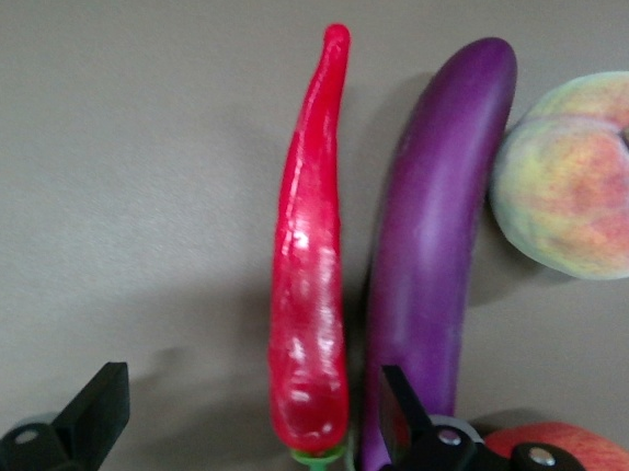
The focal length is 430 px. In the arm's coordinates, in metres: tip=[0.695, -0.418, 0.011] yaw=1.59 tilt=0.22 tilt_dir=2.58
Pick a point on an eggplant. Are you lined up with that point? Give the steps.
Eggplant: pixel (452, 137)
Going straight down, the gripper lands at: (252, 361)
Gap right in the image ≈ 0.076 m
Gap up in the image ≈ 0.090 m
Image right, in the arm's axes = (cos(yaw), sin(yaw)) = (cos(1.59), sin(1.59)) = (-0.019, 1.000)
Image up, in the arm's axes = (-sin(yaw), cos(yaw)) = (-1.000, -0.019)
Move = gap right × image right + gap up × image up = 0.076 × (-0.019, 1.000) + 0.090 × (-1.000, -0.019) = (-0.091, 0.074) m
Goal = tip + move = (0.695, -0.418) + (-0.091, 0.074) = (0.604, -0.344) m
Distance to move = √((-0.091)² + 0.074²) = 0.117 m
Lined up (within 0.02 m)? 0.117 ≥ 0.02, so no
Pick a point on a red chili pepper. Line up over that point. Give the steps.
Red chili pepper: pixel (306, 345)
Going straight down, the gripper lands at: (252, 361)
Gap right in the image ≈ 0.019 m
Gap up in the image ≈ 0.011 m
Image right, in the arm's axes = (cos(yaw), sin(yaw)) = (cos(1.59), sin(1.59)) = (-0.019, 1.000)
Image up, in the arm's axes = (-sin(yaw), cos(yaw)) = (-1.000, -0.019)
Move = gap right × image right + gap up × image up = 0.019 × (-0.019, 1.000) + 0.011 × (-1.000, -0.019) = (-0.011, 0.019) m
Goal = tip + move = (0.695, -0.418) + (-0.011, 0.019) = (0.684, -0.399) m
Distance to move = √((-0.011)² + 0.019²) = 0.022 m
Lined up already (within 0.02 m)? 0.022 ≥ 0.02, so no
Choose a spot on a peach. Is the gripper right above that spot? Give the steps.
Peach: pixel (559, 185)
Going straight down, the gripper lands at: (252, 361)
Gap right in the image ≈ 0.098 m
Gap up in the image ≈ 0.066 m
Image right, in the arm's axes = (cos(yaw), sin(yaw)) = (cos(1.59), sin(1.59)) = (-0.019, 1.000)
Image up, in the arm's axes = (-sin(yaw), cos(yaw)) = (-1.000, -0.019)
Move = gap right × image right + gap up × image up = 0.098 × (-0.019, 1.000) + 0.066 × (-1.000, -0.019) = (-0.068, 0.097) m
Goal = tip + move = (0.695, -0.418) + (-0.068, 0.097) = (0.627, -0.321) m
Distance to move = √((-0.068)² + 0.097²) = 0.118 m
Lined up (within 0.02 m)? 0.118 ≥ 0.02, so no
